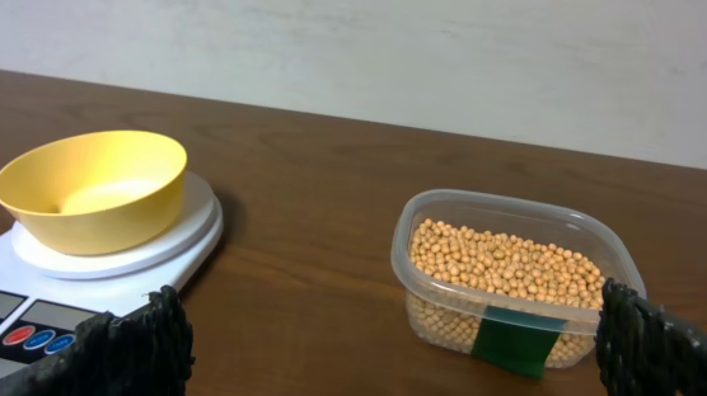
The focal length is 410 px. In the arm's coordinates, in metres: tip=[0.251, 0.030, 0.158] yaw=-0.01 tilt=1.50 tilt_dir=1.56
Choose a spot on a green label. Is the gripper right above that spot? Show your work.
Green label: at (518, 343)
Going straight down, the gripper lands: below the image
Error right in the image ≈ 0.091 m
Error up in the image ≈ 0.114 m
Image right, in the arm's axes = (cos(yaw), sin(yaw)) = (cos(-0.01), sin(-0.01)) = (1.000, -0.010)
Image up, in the arm's axes = (-sin(yaw), cos(yaw)) = (0.010, 1.000)
Move = error right × image right + error up × image up = 0.091 × (1.000, -0.010) + 0.114 × (0.010, 1.000) = (0.092, 0.113) m
New position = tip + move = (0.251, 0.030) + (0.092, 0.113) = (0.343, 0.143) m
Length of the move = √(0.092² + 0.113²) = 0.146 m
Lined up (within 0.02 m)? 0.146 ≥ 0.02, so no
